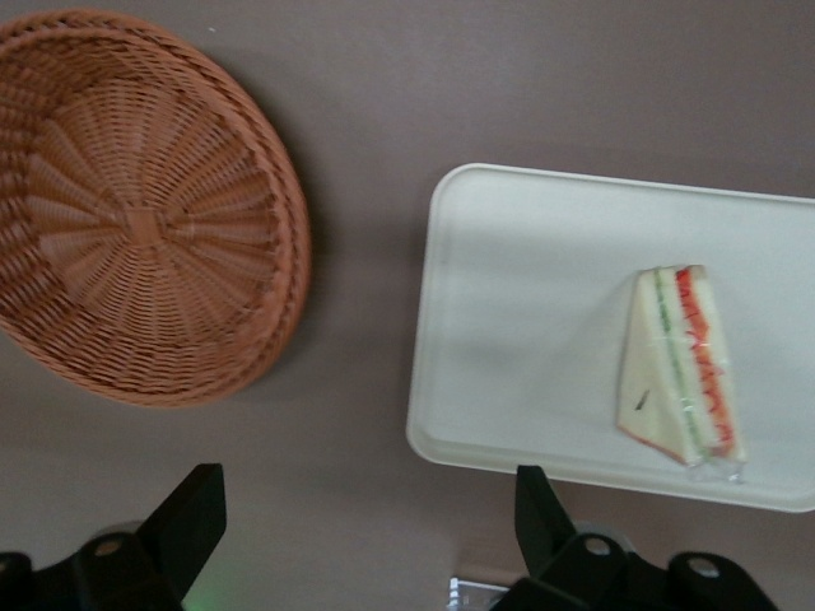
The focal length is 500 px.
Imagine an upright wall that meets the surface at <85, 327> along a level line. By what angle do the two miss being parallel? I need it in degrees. Approximately 33°
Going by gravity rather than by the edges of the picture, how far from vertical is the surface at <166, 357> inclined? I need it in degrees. Approximately 38°
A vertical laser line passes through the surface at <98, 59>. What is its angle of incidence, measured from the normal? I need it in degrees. Approximately 64°
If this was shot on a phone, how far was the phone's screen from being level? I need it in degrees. Approximately 20°
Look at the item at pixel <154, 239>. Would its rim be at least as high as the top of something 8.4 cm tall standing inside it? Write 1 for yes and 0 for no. 0
